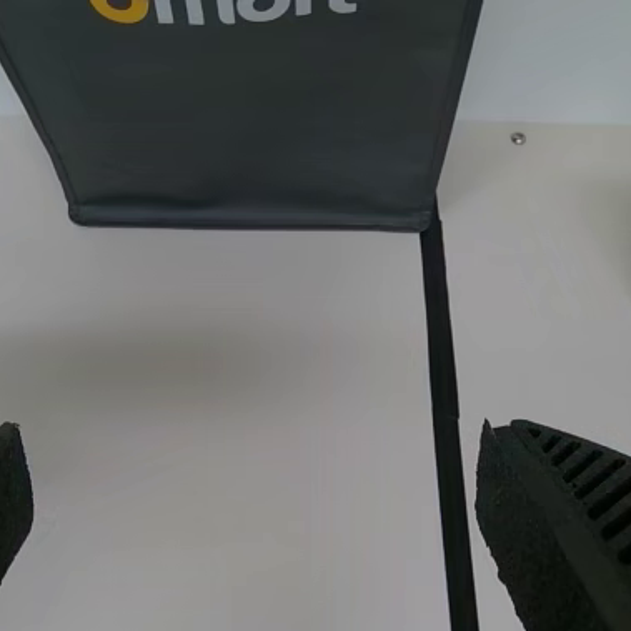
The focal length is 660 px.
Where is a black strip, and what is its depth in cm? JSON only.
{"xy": [435, 270], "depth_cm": 52.6}
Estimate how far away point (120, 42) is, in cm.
39.4
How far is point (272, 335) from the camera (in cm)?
49.9
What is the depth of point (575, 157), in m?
0.581
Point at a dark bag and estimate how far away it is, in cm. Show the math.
Pixel: (183, 112)
Edges: (30, 114), (453, 114)
Apparent size = 453 - 30 = 423 px
True size ≈ 28.9 cm
Depth = focal length · true size / apparent size = 660 · 28.9 / 423 = 45.1 cm
